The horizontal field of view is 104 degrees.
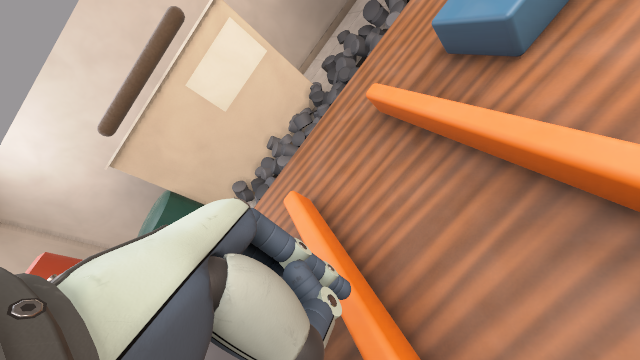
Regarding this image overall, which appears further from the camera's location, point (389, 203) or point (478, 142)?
point (389, 203)

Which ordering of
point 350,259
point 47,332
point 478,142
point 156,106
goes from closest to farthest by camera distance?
point 47,332 < point 478,142 < point 350,259 < point 156,106

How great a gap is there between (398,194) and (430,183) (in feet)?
0.113

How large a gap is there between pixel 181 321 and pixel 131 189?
3.391 metres

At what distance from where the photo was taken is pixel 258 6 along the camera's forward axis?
2460mm

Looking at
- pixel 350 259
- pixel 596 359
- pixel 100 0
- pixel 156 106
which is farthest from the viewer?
pixel 100 0

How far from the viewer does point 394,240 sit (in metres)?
0.244

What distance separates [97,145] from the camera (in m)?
2.461

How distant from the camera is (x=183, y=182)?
2.113m

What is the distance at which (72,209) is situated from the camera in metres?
2.625

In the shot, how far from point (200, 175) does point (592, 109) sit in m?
2.310

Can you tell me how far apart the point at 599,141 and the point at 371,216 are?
0.593 feet

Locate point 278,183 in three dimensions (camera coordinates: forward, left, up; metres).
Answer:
(0.466, 0.077, -0.007)

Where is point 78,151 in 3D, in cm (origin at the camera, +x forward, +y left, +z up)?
(242.4, 234.1, 27.6)

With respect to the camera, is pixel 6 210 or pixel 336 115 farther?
pixel 6 210

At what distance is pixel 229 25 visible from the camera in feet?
5.735

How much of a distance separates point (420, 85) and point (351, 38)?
1.997m

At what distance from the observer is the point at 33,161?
2.328 m

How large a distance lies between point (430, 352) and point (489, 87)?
24.2 cm

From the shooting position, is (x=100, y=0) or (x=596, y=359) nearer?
(x=596, y=359)

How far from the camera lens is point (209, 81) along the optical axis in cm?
185.2

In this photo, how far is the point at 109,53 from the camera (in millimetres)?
2198

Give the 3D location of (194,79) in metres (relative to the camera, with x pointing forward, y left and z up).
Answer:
(1.811, 0.909, 0.728)
